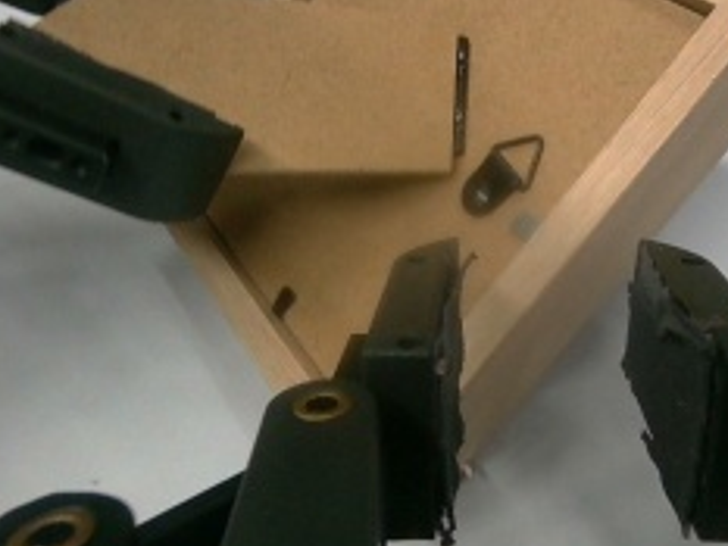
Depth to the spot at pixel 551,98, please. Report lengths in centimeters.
13.7 cm
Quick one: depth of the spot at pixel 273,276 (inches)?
6.6 in
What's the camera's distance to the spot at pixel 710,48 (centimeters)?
10.1 cm
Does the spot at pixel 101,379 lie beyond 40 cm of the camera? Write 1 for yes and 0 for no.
0
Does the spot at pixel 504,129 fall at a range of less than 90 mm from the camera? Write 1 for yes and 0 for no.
0
